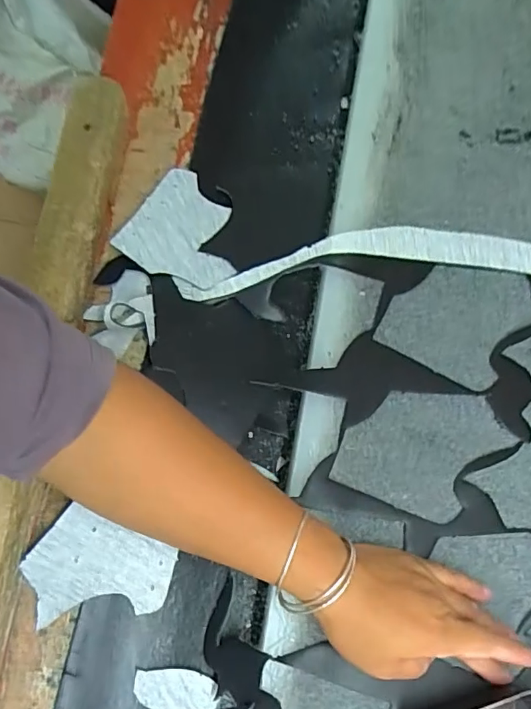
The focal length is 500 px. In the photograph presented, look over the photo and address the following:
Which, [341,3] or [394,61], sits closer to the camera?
[394,61]

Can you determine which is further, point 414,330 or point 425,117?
point 425,117

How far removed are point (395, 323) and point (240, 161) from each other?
0.715ft

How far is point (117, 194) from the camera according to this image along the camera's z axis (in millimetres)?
480

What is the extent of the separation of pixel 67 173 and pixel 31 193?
1168mm

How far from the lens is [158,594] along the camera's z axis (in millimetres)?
364

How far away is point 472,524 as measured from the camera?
37.7cm

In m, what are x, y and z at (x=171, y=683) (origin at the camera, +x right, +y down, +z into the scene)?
(-0.073, 0.254, 0.338)

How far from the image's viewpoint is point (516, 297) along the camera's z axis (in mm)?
456

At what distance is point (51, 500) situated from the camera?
375 millimetres

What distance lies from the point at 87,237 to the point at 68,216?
21mm

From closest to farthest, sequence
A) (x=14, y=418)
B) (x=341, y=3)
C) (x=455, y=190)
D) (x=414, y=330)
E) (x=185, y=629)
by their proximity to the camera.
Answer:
(x=14, y=418), (x=185, y=629), (x=414, y=330), (x=455, y=190), (x=341, y=3)

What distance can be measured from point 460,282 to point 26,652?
0.46 meters

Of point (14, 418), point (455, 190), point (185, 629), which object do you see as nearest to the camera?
point (14, 418)

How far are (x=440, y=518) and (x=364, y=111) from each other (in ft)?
1.22

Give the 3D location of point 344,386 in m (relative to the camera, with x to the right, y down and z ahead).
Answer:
(0.064, 0.030, 0.416)

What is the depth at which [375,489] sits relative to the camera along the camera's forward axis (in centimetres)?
38.5

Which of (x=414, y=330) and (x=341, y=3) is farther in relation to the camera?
(x=341, y=3)

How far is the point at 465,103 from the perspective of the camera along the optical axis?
1.730ft

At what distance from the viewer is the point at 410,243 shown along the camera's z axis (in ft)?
1.54

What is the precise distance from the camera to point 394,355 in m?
0.43

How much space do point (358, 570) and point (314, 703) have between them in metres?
0.11

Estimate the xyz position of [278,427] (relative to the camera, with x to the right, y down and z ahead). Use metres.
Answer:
(0.011, 0.067, 0.429)
